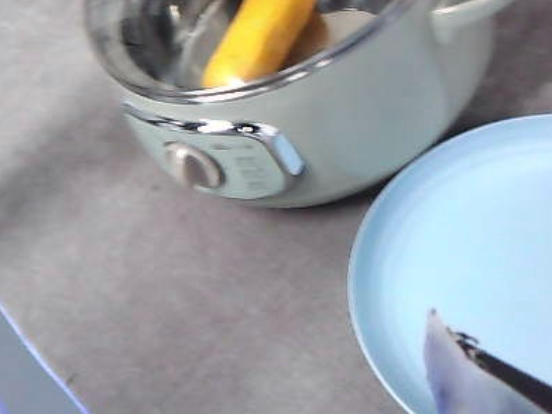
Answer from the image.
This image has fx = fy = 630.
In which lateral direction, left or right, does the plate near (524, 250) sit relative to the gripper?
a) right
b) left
a

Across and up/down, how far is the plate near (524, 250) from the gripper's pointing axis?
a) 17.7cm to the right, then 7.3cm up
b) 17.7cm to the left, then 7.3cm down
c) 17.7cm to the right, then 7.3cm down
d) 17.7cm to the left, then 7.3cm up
c

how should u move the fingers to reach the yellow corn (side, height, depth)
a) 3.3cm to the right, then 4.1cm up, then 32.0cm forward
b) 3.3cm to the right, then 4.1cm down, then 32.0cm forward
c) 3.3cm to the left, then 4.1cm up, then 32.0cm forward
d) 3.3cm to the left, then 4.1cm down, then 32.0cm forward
a

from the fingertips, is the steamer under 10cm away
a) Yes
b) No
b

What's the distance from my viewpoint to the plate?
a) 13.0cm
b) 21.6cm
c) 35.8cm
c

